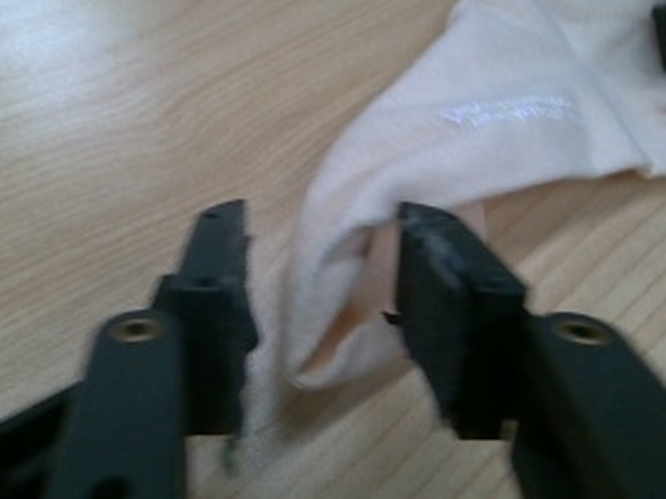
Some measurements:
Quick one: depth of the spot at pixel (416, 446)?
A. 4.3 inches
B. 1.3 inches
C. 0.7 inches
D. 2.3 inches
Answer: A. 4.3 inches
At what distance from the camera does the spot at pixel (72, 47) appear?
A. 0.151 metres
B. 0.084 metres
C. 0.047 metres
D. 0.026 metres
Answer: A. 0.151 metres
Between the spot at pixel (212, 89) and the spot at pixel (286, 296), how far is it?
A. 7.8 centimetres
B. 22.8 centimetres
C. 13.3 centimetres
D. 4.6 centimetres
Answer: A. 7.8 centimetres
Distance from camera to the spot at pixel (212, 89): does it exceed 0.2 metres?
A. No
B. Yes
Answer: A. No
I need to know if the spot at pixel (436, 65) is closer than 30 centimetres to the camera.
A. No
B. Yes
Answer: B. Yes
